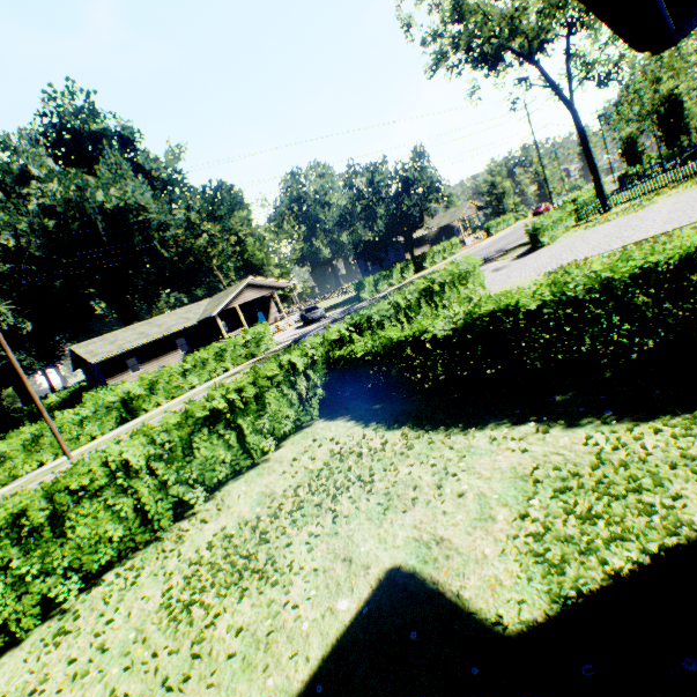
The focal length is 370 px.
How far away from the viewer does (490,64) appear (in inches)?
1106

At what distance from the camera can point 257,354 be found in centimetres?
2832

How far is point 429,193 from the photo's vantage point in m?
42.0

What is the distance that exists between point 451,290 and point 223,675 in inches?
573

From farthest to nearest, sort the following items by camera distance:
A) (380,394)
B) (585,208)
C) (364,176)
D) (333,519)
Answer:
(364,176), (585,208), (380,394), (333,519)

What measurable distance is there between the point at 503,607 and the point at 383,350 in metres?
6.36

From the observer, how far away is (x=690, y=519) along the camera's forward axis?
3.22 metres

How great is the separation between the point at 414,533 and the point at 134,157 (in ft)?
226

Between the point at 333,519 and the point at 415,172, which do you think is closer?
the point at 333,519

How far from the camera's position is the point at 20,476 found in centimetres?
1910

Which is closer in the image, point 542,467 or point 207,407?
point 542,467

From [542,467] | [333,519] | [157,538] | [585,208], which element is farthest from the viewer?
[585,208]

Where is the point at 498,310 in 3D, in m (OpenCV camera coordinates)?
(2.90, -0.75, 7.10)

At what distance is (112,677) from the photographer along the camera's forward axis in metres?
4.69

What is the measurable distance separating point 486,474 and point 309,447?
15.3ft

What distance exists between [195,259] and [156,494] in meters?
55.0

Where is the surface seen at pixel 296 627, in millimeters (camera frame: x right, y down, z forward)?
(-591, 3155, 4274)

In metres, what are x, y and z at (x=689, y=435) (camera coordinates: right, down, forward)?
(3.80, 0.96, 4.11)

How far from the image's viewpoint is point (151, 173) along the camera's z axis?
57.4 metres

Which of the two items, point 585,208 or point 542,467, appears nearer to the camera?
point 542,467

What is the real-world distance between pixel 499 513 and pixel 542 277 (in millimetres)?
11927

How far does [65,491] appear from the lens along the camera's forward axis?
6527 mm

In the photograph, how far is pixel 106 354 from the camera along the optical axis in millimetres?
34031
